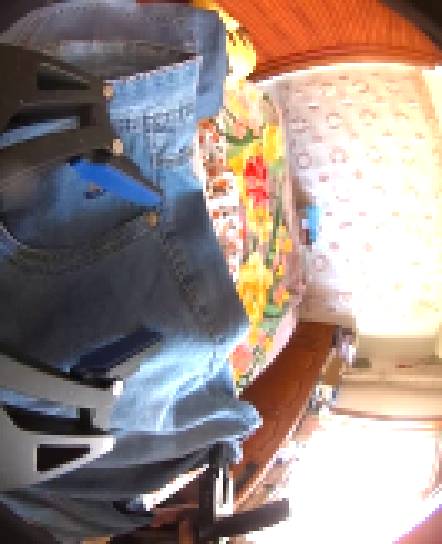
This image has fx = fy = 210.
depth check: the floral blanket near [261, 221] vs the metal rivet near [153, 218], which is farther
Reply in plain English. Depth comparison of the floral blanket near [261, 221] and the metal rivet near [153, 218]: the farther is the floral blanket.
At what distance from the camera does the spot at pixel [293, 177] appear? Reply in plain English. The spot at pixel [293, 177] appears at a camera distance of 159.2 cm.
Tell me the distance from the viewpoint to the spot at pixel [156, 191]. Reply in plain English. The camera depth at the spot at pixel [156, 191] is 10.4 cm.
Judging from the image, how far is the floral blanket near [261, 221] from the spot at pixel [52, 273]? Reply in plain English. The floral blanket near [261, 221] and the spot at pixel [52, 273] sit about 77.6 cm from each other.
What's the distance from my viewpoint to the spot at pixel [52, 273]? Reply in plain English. In this image, the depth of the spot at pixel [52, 273] is roughly 9.9 cm.
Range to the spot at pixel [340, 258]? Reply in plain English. The distance between the lens and the spot at pixel [340, 258] is 158.4 cm.
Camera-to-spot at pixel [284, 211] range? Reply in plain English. The camera sees the spot at pixel [284, 211] at a depth of 95.5 cm.
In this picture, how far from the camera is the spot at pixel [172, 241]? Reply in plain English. In this image, the depth of the spot at pixel [172, 241] is roughly 15.2 cm.
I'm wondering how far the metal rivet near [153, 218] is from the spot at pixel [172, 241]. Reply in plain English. The estimated distance from the metal rivet near [153, 218] to the spot at pixel [172, 241] is 2.2 cm.
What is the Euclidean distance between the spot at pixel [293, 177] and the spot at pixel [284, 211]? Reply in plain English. The distance from the spot at pixel [293, 177] to the spot at pixel [284, 211] is 88.1 cm.
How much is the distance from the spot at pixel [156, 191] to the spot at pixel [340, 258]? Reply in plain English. The direct distance between the spot at pixel [156, 191] and the spot at pixel [340, 258] works out to 186.4 cm.
